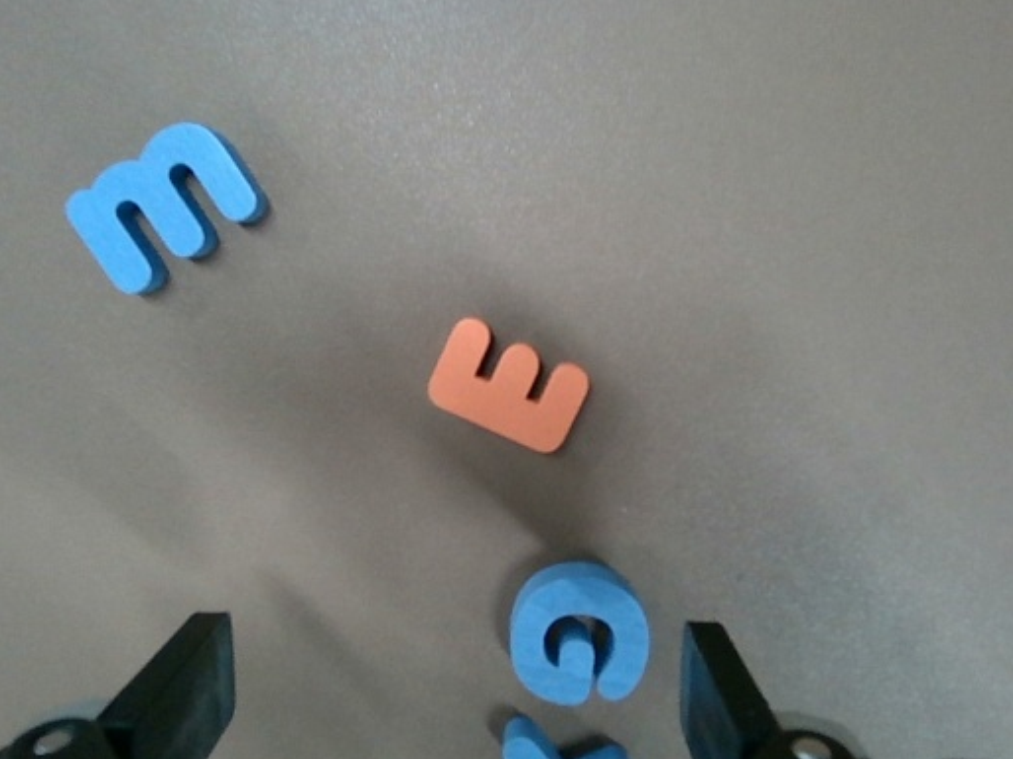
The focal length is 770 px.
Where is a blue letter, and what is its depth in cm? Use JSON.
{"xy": [148, 186], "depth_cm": 15.8}
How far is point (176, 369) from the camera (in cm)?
17.1
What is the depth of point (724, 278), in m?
0.168
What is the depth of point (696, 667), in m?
0.138
